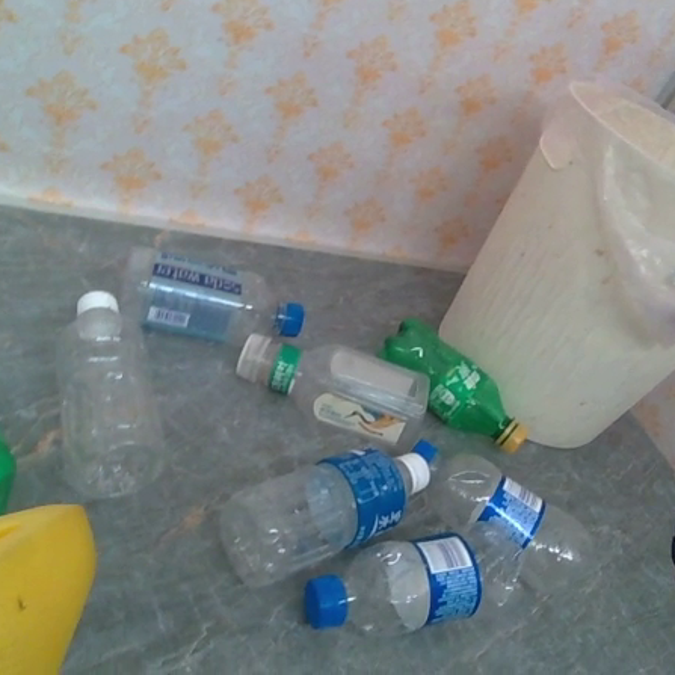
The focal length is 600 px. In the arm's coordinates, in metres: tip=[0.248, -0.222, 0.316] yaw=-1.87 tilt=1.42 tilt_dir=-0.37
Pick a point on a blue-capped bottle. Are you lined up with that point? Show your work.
Blue-capped bottle: pixel (183, 296)
Where the gripper would land if lowered vertically: below the picture
Error right in the picture: about -0.067 m
Error up in the picture: about 0.354 m
Picture right, in the arm's axes = (cos(yaw), sin(yaw)) = (cos(-1.87), sin(-1.87)) = (-0.295, -0.956)
Picture up, in the arm's axes = (-sin(yaw), cos(yaw)) = (0.956, -0.295)
Move = error right * picture right + error up * picture up = -0.067 * (-0.295, -0.956) + 0.354 * (0.956, -0.295) = (0.358, -0.040) m
Target = tip + move = (0.248, -0.222) + (0.358, -0.040) = (0.606, -0.262) m
Length of the move = sqrt(0.358^2 + (-0.040)^2) = 0.360 m
Lined up (within 0.02 m)? 0.360 >= 0.02, so no
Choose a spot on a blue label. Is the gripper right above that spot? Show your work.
Blue label: pixel (376, 485)
Where the gripper would land if lowered vertically: below the picture
Error right in the picture: about 0.106 m
Error up in the picture: about 0.210 m
Picture right, in the arm's axes = (cos(yaw), sin(yaw)) = (cos(-1.87), sin(-1.87)) = (-0.295, -0.956)
Picture up, in the arm's axes = (-sin(yaw), cos(yaw)) = (0.956, -0.295)
Move = error right * picture right + error up * picture up = 0.106 * (-0.295, -0.956) + 0.210 * (0.956, -0.295) = (0.169, -0.163) m
Target = tip + move = (0.248, -0.222) + (0.169, -0.163) = (0.417, -0.385) m
Length of the move = sqrt(0.169^2 + (-0.163)^2) = 0.235 m
Lined up (within 0.02 m)? 0.235 >= 0.02, so no
